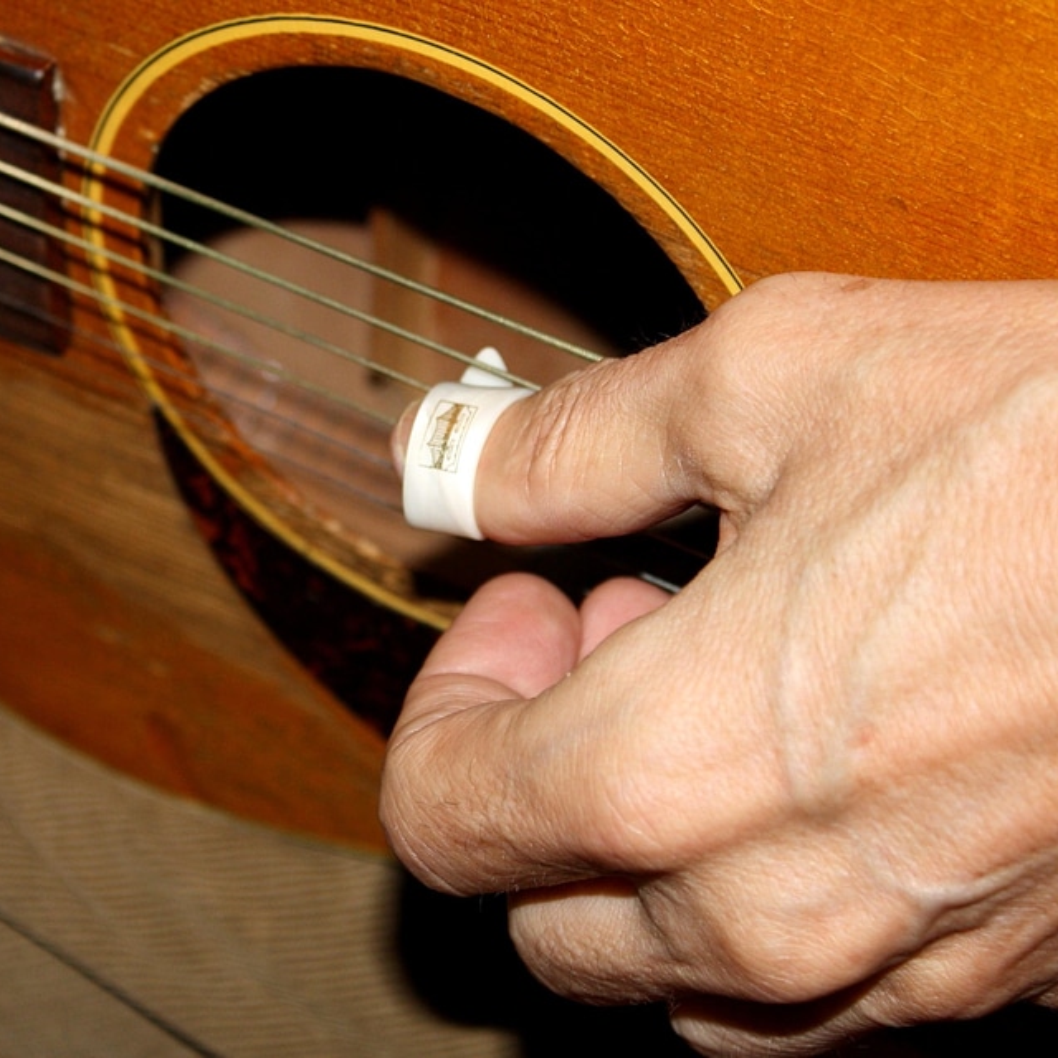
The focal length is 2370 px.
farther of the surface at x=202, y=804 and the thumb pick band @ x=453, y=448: surface at x=202, y=804
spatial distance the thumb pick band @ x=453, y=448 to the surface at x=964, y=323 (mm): 67
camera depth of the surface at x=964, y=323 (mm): 255
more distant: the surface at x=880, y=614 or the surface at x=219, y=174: surface at x=219, y=174
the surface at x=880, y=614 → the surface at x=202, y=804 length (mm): 196
